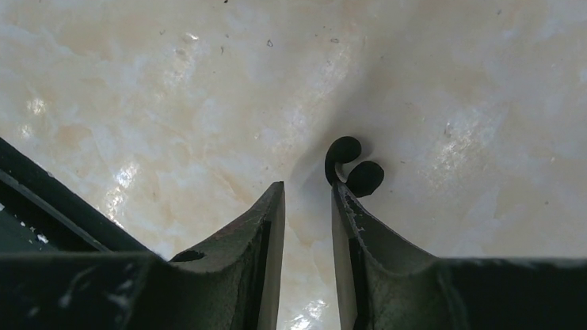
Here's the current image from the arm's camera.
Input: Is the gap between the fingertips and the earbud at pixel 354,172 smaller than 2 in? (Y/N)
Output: Y
